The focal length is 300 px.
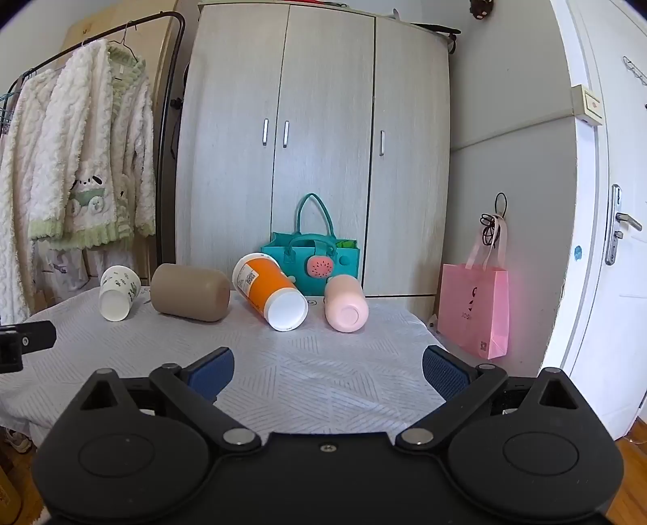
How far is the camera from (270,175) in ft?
3.29

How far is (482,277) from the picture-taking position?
83.5 centimetres

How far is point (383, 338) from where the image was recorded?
1.359 feet

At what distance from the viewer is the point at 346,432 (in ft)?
0.74

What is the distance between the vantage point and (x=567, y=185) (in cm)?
54.3

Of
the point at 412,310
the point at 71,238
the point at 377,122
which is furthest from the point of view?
the point at 412,310

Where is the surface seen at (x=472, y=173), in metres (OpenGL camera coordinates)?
(0.560, 0.416, -1.010)

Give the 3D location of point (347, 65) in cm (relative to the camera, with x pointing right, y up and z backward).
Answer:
(8.0, 82.9, -93.7)

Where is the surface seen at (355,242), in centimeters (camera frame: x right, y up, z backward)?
(9.7, 13.6, -103.5)

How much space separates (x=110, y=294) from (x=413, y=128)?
45.15 inches

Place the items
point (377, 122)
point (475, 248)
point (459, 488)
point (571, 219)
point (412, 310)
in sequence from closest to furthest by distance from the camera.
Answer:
1. point (459, 488)
2. point (571, 219)
3. point (475, 248)
4. point (377, 122)
5. point (412, 310)

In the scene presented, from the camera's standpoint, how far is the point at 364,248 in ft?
3.75

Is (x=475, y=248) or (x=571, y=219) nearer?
(x=571, y=219)

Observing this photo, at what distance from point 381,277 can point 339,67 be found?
85.6 centimetres

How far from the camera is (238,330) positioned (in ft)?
1.30

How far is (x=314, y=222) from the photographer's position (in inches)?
42.18

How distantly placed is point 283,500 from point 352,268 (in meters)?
0.90

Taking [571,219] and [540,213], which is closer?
[571,219]

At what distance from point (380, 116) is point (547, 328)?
0.93 meters

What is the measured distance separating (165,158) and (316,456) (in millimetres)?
1369

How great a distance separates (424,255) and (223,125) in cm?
93.9

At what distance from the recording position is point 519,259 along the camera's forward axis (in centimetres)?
75.1

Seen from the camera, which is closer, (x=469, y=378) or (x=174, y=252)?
(x=469, y=378)
